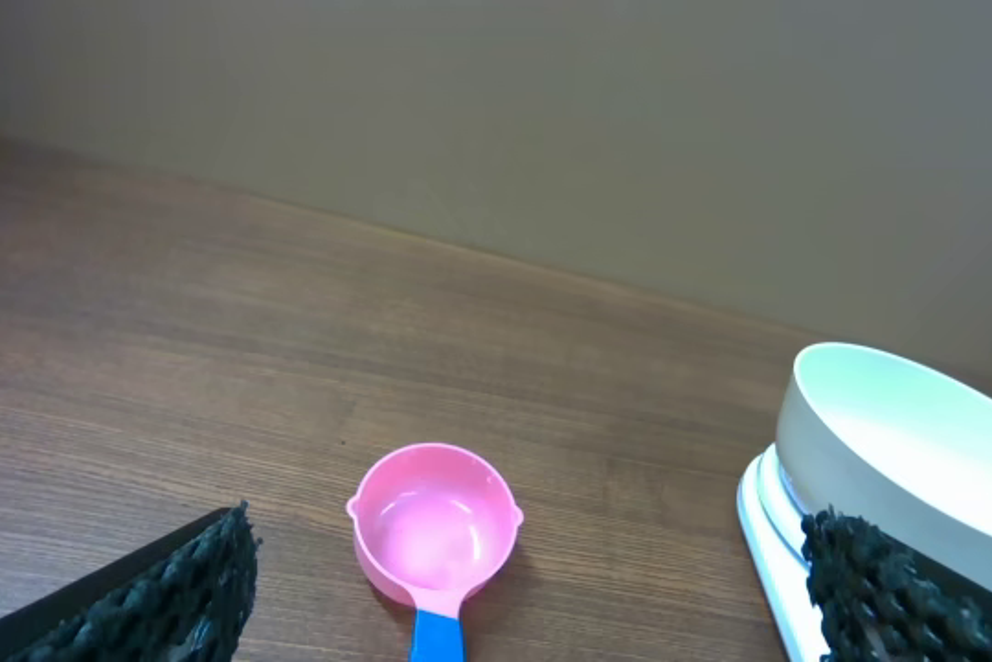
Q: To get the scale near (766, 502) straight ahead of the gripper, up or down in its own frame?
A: It's down in the gripper's frame.
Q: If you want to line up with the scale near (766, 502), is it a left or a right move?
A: The scale near (766, 502)? right.
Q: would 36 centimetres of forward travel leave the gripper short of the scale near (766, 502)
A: no
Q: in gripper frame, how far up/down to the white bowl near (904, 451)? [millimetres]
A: It's 164 millimetres down in the gripper's frame.
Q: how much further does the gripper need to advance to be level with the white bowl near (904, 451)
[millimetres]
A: Around 238 millimetres to go.
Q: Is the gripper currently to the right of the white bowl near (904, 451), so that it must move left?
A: no
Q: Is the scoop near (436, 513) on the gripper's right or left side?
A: Left, no doubt.
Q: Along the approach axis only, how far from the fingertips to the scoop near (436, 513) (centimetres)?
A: 15.8 centimetres along the approach axis.
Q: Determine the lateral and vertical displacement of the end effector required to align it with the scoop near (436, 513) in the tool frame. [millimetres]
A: Shift 54 millimetres left and 142 millimetres down.
